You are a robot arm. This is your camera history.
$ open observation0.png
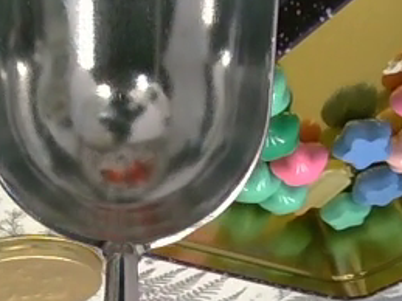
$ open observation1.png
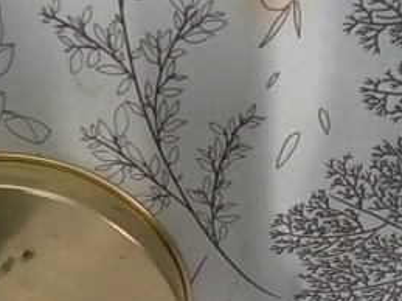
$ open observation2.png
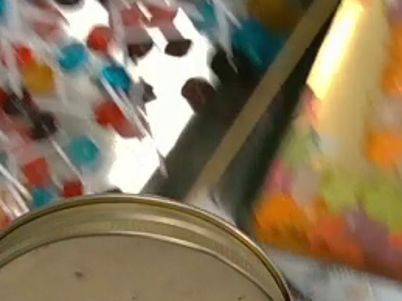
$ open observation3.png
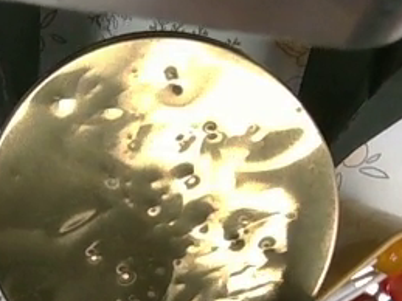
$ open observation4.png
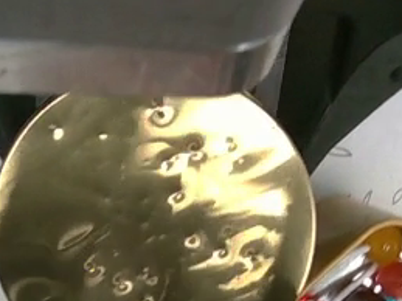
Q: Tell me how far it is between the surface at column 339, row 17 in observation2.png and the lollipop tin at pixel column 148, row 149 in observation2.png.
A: 10.9 cm
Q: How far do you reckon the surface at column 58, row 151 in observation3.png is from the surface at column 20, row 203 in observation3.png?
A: 1.5 cm
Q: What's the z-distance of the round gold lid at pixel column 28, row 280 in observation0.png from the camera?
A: 33.2 cm
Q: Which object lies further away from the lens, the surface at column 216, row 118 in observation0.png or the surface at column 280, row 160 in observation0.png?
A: the surface at column 280, row 160 in observation0.png
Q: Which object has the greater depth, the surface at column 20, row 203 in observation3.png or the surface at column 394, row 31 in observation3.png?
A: the surface at column 20, row 203 in observation3.png
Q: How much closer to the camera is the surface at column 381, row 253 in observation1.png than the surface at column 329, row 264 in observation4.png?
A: 2.4 cm
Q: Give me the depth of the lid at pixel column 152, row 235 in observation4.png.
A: 15.0 cm
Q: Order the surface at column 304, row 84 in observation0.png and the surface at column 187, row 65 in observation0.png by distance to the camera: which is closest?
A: the surface at column 187, row 65 in observation0.png
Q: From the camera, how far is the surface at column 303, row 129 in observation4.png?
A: 17.5 cm
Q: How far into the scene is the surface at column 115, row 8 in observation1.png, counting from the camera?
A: 12.1 cm
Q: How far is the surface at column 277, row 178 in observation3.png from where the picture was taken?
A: 14.1 cm
